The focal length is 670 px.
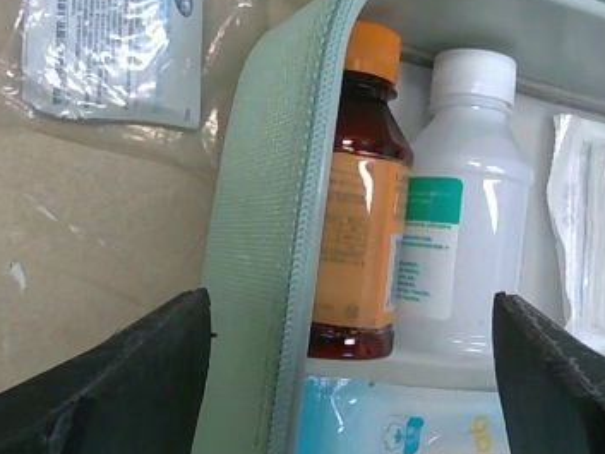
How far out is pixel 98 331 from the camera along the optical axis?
8.41 inches

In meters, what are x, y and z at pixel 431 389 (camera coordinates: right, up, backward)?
(0.044, -0.056, -0.228)

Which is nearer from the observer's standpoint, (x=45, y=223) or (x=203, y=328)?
(x=203, y=328)

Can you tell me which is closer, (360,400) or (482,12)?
(482,12)

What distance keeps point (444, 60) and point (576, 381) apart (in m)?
0.150

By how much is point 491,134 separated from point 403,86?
47 millimetres

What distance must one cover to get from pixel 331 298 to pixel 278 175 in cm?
4.2

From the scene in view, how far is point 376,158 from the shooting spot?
7.43 inches

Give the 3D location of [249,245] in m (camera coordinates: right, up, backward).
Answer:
(-0.013, -0.005, -0.175)

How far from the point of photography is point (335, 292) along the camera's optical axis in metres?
0.186

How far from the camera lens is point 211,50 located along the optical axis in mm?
220

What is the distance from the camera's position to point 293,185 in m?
0.152

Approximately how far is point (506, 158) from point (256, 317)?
0.097 metres

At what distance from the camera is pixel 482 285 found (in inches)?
8.02

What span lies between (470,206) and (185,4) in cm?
10.9

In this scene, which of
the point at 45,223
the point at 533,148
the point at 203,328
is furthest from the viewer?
the point at 533,148

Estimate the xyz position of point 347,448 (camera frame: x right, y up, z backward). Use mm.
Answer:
(15, -71, -217)

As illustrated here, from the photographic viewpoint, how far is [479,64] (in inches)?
8.33

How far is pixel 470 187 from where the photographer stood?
0.203m

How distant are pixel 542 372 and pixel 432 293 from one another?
10.2 cm

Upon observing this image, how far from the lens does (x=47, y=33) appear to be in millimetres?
197

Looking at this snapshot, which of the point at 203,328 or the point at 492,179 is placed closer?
the point at 203,328

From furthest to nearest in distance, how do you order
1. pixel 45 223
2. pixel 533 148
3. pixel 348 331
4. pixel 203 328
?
pixel 533 148
pixel 45 223
pixel 348 331
pixel 203 328
